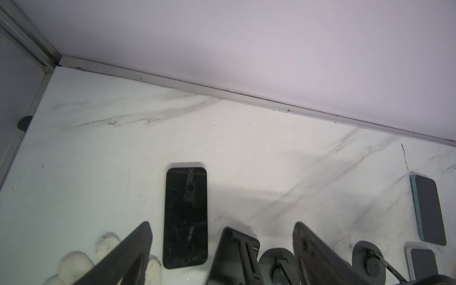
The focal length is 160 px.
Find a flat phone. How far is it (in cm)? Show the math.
Pixel: (185, 218)
Edges: (164, 218), (207, 218)
Span in pixels = 207 - 164 = 43 px
Actual span ≈ 7.2 cm
Distance = focal length * actual span / span in pixels = 160 * 7.2 / 43 = 26.8 cm
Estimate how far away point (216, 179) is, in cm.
30.5
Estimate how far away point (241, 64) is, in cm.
30.9
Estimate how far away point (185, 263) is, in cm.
25.6
